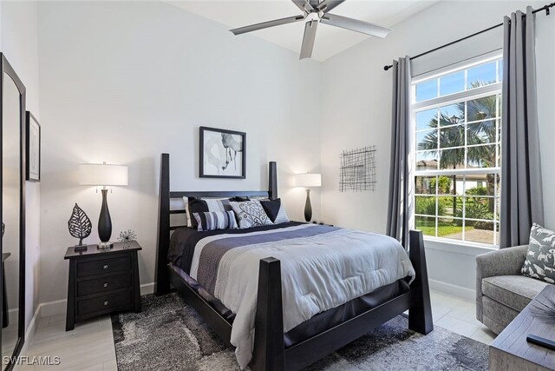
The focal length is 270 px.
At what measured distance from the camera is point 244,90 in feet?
13.2

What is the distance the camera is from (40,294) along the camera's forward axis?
8.62ft

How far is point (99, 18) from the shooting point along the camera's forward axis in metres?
2.97

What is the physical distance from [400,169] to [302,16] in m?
2.20

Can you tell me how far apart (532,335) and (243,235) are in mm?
2012

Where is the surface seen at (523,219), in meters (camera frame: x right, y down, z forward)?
(2.26, 0.31, 2.48)

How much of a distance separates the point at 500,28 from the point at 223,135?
10.9 ft

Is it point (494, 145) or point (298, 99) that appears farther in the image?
point (298, 99)

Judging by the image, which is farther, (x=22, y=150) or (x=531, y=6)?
(x=531, y=6)

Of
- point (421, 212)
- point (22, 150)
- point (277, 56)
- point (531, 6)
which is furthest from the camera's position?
point (277, 56)

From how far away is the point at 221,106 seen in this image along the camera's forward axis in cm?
381

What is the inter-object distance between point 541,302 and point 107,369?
281 centimetres

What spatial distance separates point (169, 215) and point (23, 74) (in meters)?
1.81

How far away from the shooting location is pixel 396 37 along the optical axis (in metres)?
3.72

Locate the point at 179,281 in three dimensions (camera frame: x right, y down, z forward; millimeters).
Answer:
(-994, 963, 2725)

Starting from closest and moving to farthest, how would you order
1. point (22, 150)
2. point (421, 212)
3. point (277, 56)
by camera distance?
point (22, 150) < point (421, 212) < point (277, 56)

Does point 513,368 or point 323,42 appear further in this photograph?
point 323,42

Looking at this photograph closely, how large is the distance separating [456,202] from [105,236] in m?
3.95

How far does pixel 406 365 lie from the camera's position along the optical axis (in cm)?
185

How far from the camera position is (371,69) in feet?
13.3

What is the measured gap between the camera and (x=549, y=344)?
3.87ft

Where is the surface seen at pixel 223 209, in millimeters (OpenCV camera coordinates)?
(-639, 286, 3184)

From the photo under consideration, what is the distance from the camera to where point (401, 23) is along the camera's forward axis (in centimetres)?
367
